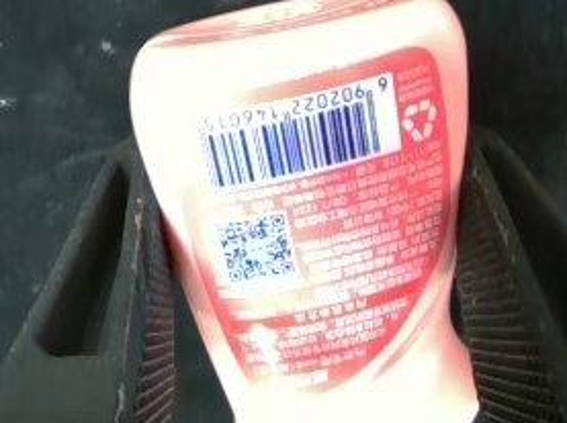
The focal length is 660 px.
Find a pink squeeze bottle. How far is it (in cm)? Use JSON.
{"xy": [299, 92], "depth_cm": 9.4}
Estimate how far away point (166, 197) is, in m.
0.102
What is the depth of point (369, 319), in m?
0.108
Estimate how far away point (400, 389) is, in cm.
11.3
